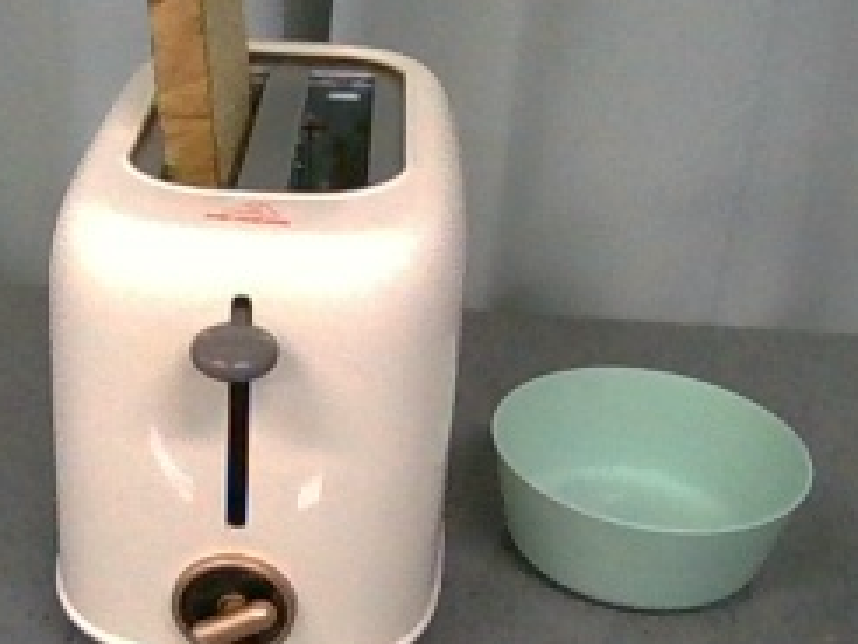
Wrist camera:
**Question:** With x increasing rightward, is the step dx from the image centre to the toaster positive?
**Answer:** No

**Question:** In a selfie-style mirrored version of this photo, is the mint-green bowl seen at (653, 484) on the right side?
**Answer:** No

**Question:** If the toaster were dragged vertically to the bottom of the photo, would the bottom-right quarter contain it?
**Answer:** No

